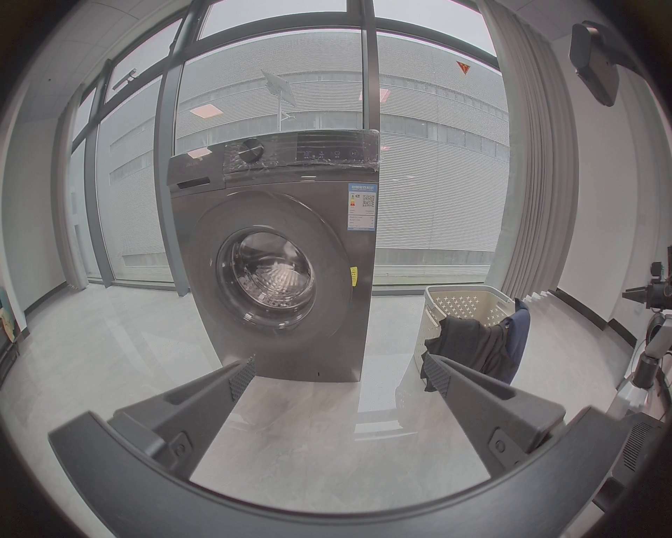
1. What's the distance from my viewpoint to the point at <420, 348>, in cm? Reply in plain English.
About 68.1 cm from the camera.
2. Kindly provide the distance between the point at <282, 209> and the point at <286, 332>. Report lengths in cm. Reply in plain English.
My estimate is 34.5 cm.
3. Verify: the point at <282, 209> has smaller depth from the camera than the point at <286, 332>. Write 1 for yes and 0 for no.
1
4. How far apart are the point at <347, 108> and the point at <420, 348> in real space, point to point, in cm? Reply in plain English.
Straight line: 135.2 cm.
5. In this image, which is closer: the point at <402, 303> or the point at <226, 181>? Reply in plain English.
The point at <226, 181>, I think.
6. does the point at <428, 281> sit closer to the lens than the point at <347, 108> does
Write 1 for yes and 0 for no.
0
